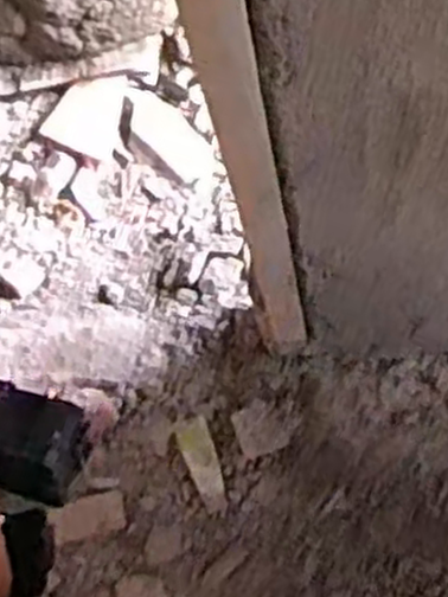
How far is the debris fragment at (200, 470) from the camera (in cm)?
146.6
